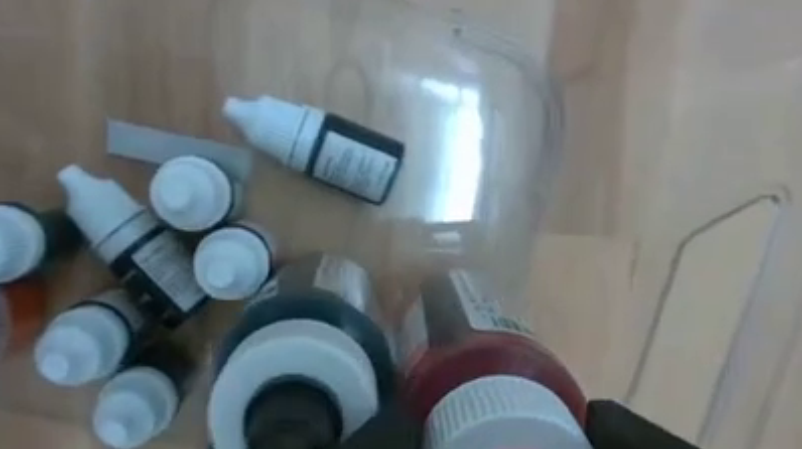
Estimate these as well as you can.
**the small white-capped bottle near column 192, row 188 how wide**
20 mm or so.

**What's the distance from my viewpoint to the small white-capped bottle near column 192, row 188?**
About 149 mm from the camera.

